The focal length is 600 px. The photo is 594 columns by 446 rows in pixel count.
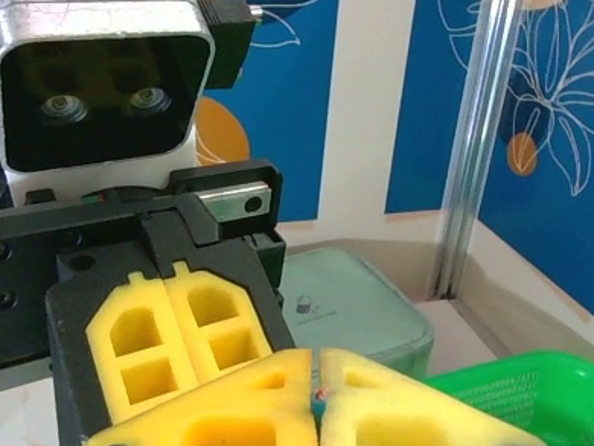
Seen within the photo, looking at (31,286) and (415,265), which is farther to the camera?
(415,265)

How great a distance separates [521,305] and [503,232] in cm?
10.5

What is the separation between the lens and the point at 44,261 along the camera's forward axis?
0.486 ft

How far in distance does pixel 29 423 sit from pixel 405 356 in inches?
16.67

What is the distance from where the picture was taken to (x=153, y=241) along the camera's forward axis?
0.150 metres

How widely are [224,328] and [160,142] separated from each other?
0.049 metres

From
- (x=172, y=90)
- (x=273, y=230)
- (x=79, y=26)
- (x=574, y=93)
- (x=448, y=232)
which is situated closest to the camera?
(x=79, y=26)

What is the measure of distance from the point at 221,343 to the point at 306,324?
1.959 feet

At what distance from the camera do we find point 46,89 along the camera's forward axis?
0.116 meters

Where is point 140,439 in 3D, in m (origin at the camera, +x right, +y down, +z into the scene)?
(-0.017, 0.024, 0.068)

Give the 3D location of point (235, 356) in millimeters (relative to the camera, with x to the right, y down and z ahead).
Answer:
(-14, 31, 142)

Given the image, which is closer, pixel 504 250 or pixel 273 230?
pixel 273 230

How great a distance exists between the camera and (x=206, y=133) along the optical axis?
763mm

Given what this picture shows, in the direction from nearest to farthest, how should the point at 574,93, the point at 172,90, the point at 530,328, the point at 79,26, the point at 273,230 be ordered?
the point at 79,26 → the point at 172,90 → the point at 273,230 → the point at 574,93 → the point at 530,328

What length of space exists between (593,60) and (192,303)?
677 mm

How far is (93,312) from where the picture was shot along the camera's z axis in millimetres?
134

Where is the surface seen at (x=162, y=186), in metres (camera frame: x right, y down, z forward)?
(-0.040, -0.011, 0.180)

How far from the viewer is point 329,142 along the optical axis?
0.824 metres

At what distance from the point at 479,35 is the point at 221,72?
756 millimetres

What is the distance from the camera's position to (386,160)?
2.845ft

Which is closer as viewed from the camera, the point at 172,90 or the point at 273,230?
the point at 172,90

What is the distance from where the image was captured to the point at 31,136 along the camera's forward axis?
129 millimetres

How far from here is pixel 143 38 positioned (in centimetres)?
11.3
